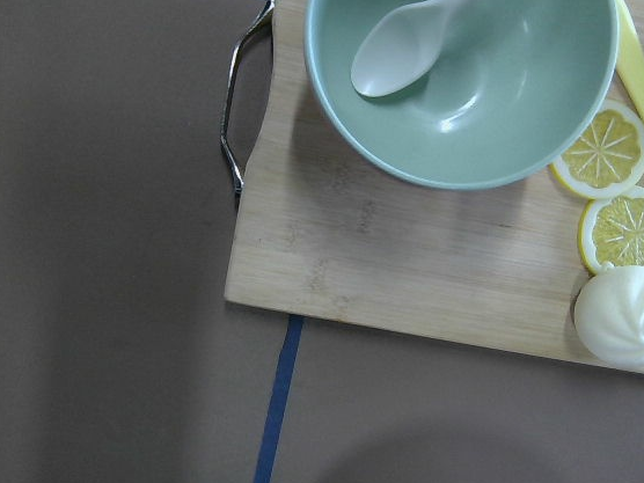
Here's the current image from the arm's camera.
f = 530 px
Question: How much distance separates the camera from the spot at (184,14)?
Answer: Maybe 30.4 cm.

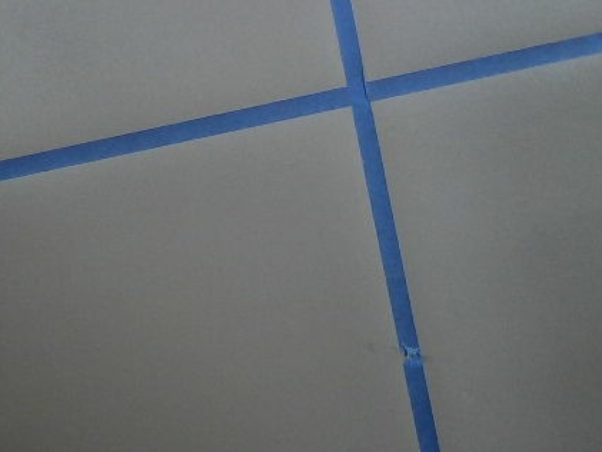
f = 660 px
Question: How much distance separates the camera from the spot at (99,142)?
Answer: Maybe 33.7 cm.

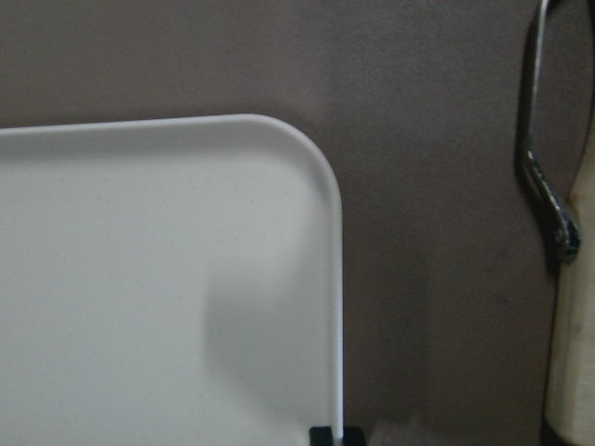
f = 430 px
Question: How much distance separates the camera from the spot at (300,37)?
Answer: Maybe 16.4 cm.

